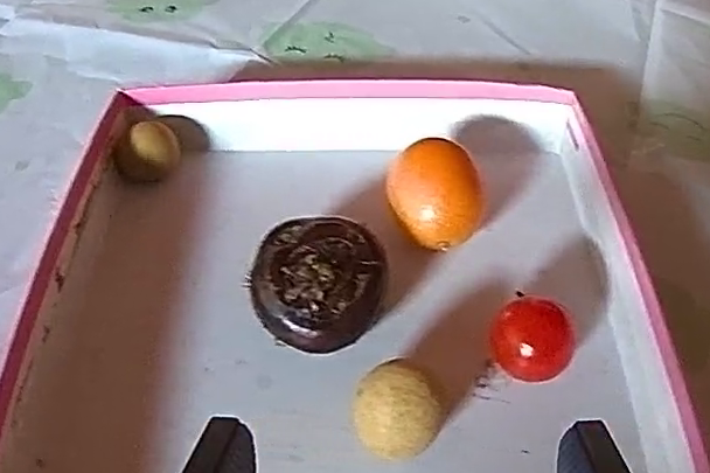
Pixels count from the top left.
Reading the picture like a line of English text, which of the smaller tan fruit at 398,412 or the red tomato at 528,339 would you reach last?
the red tomato
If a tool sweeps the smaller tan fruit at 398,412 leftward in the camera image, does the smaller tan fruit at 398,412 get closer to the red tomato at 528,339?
no
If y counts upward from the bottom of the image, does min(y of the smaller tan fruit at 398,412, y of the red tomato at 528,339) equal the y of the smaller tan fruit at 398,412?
yes
